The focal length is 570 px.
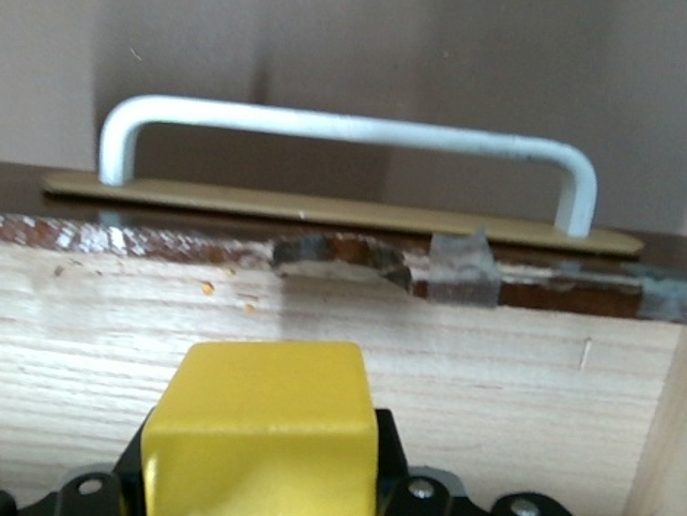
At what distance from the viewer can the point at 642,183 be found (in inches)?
13.62

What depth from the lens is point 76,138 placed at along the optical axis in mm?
325

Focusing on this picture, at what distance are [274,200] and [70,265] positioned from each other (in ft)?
0.320

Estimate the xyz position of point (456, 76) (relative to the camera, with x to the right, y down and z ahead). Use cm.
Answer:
(6.4, -10.3, 32.0)

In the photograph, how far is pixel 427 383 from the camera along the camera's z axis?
25.0 cm

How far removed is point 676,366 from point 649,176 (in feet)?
0.467

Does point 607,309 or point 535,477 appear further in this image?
point 535,477

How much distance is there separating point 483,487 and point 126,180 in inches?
8.21

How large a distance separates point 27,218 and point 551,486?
24.8 centimetres

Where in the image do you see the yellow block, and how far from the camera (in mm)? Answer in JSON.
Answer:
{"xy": [259, 459], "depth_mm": 119}

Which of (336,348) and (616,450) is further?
(616,450)

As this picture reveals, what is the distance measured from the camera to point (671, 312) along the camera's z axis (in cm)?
16.8

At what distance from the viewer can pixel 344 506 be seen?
12.1cm

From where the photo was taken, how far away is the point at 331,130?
0.184 m

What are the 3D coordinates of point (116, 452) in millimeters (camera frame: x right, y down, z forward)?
(-105, 90, 259)

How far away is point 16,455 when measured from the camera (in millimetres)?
256

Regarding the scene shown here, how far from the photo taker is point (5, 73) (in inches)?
12.21
